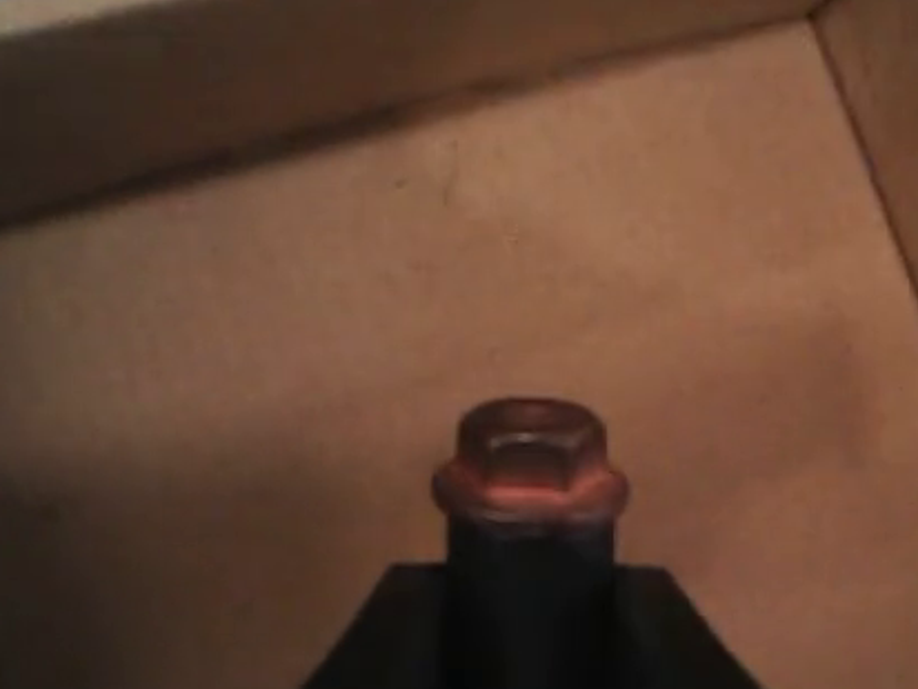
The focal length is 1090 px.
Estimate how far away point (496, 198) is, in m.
0.165
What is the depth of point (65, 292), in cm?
14.4
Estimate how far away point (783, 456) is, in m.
0.174
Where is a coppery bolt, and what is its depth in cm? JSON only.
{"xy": [530, 463], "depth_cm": 10.5}
